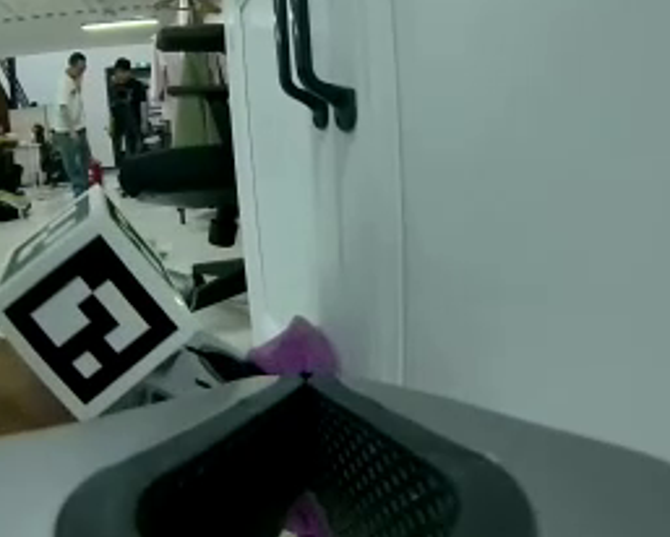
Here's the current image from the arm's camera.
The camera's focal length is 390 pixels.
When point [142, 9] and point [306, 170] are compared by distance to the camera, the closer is point [306, 170].
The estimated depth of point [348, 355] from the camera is 23.8 centimetres.
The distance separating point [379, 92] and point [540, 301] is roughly 9.8 centimetres.
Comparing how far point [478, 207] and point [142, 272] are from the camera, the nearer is point [478, 207].
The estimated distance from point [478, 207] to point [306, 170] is 15.3 centimetres.
